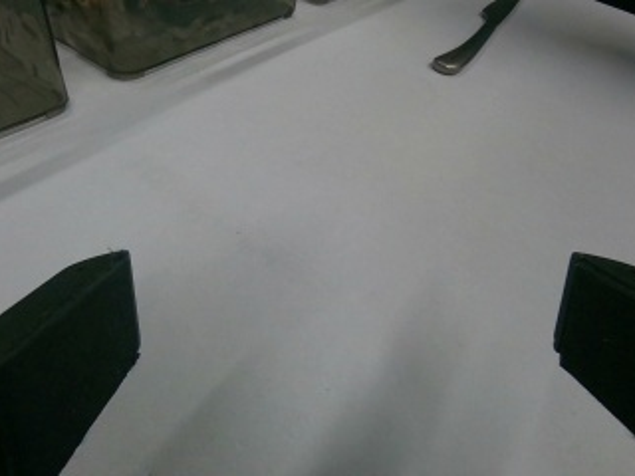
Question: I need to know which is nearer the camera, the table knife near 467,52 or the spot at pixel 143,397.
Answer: It looks like the spot at pixel 143,397 is nearer.

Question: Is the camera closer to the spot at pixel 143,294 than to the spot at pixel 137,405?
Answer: no

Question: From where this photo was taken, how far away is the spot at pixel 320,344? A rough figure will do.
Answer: 139 millimetres, roughly.

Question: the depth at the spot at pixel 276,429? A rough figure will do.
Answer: Estimated at 119 millimetres.

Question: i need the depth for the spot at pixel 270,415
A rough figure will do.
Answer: It's roughly 121 millimetres from the lens.

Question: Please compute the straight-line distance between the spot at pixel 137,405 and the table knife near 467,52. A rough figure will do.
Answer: It's about 304 millimetres.

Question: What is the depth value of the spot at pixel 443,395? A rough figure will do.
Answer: Close to 136 millimetres.

